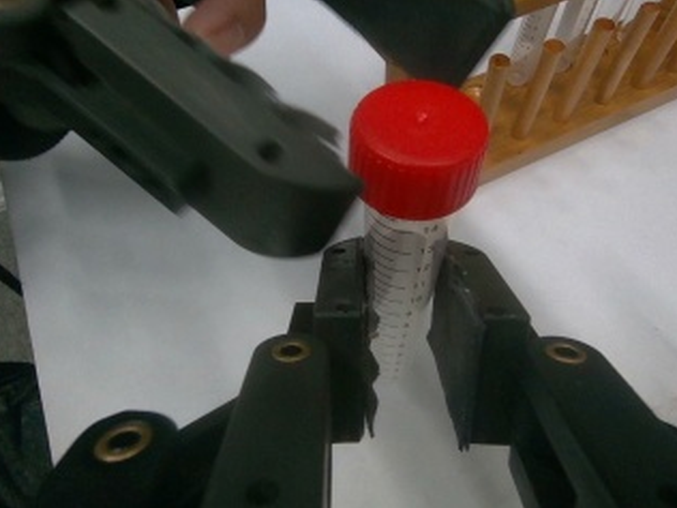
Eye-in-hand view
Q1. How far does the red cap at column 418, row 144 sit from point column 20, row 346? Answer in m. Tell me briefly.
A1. Somewhere around 1.142 m.

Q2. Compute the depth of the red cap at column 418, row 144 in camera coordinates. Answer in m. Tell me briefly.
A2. Maybe 0.054 m.

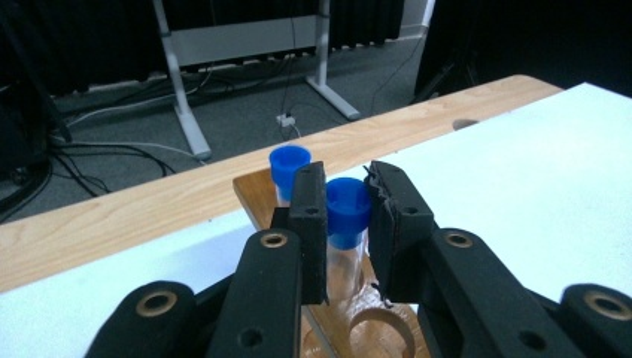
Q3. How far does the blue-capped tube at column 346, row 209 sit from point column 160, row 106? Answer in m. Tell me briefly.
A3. Somewhere around 1.826 m.

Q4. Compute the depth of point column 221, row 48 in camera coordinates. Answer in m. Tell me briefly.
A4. Maybe 1.500 m.

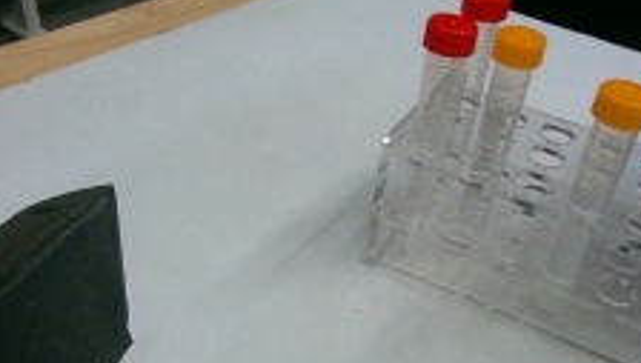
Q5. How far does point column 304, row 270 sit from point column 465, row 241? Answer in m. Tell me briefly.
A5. Somewhere around 0.080 m.

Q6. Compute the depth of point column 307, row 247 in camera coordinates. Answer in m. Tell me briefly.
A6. Maybe 0.318 m.

